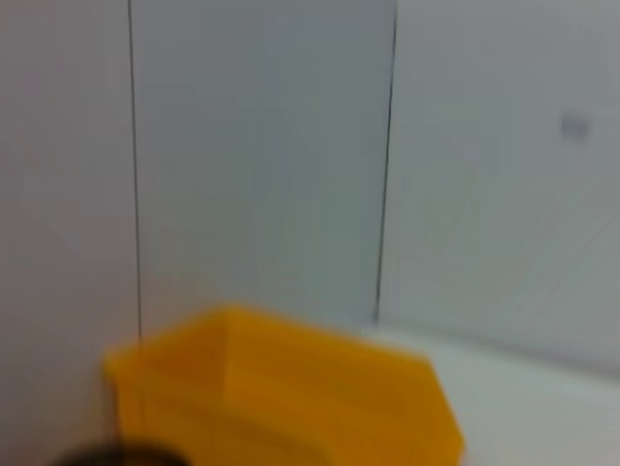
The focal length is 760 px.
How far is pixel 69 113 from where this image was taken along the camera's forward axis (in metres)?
0.470

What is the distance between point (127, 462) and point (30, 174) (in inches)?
7.10

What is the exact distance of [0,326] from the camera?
452mm

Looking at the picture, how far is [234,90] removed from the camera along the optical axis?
2.003 feet

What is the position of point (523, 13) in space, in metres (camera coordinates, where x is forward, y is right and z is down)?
(0.777, 0.215, -0.221)

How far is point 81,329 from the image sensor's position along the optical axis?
1.663ft

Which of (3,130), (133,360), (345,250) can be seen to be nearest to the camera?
(3,130)

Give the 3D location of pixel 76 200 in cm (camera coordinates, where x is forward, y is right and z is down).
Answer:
(48.5, -14.7, -2.0)

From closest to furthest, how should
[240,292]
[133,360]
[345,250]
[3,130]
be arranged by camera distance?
[3,130], [133,360], [240,292], [345,250]

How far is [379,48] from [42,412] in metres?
0.519

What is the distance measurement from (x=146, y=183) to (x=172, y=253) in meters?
0.064

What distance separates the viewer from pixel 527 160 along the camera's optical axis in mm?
806

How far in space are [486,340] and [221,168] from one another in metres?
0.411

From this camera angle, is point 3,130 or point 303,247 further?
point 303,247

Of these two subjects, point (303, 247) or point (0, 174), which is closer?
point (0, 174)

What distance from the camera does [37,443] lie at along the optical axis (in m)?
0.491

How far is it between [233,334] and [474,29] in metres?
0.418

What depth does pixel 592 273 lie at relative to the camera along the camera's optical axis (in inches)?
31.53

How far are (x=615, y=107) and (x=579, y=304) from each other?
0.207 m

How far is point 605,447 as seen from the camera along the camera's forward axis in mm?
654

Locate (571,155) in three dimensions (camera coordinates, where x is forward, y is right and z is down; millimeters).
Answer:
(785, 266, -79)

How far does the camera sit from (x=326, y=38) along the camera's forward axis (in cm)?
72.5

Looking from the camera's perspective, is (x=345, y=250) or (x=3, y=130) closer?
(x=3, y=130)
